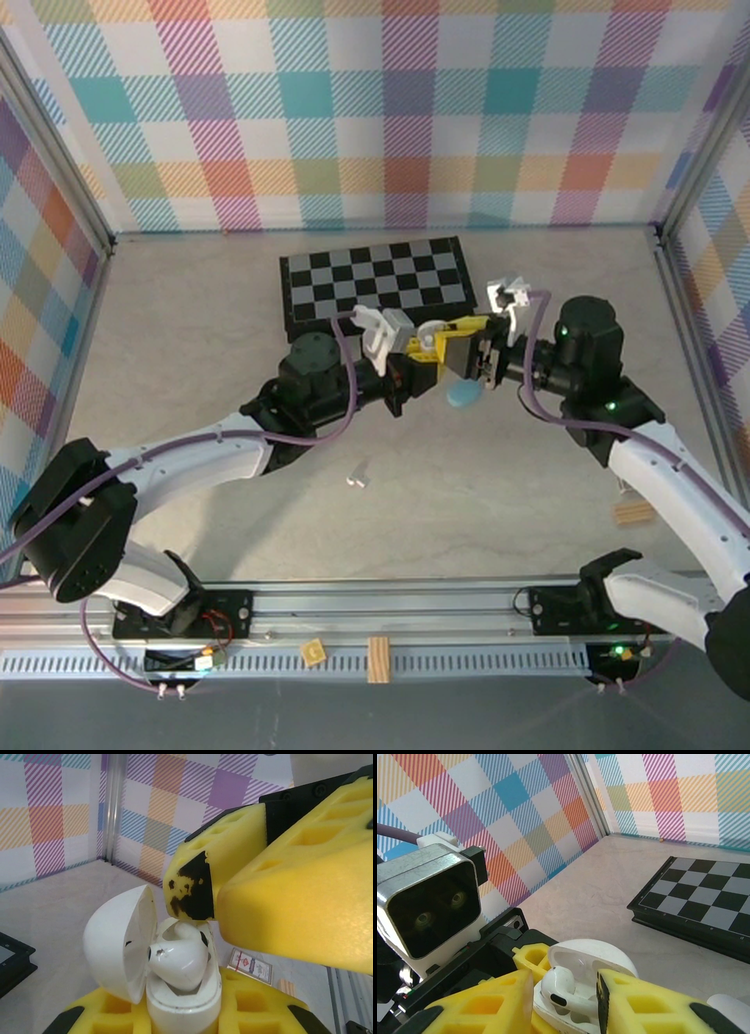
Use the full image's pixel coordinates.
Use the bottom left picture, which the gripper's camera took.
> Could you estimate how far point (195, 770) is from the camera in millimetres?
590
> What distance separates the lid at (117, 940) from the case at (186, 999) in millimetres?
21
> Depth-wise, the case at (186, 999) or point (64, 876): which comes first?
case at (186, 999)
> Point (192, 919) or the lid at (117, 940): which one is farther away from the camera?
point (192, 919)
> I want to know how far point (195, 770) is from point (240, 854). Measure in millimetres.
585
